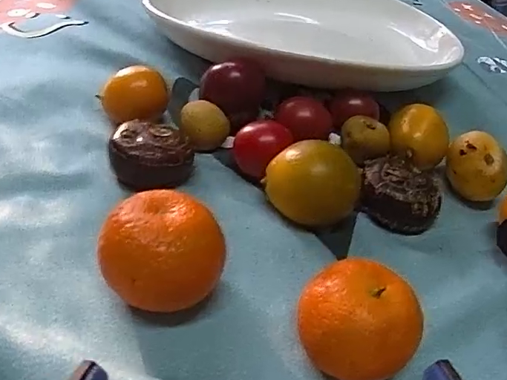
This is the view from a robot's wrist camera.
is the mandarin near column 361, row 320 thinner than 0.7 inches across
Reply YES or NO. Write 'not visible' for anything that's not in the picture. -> NO
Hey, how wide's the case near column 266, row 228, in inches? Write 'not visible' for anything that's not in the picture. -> not visible
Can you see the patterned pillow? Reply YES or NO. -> NO
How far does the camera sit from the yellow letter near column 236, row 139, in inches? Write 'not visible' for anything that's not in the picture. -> not visible
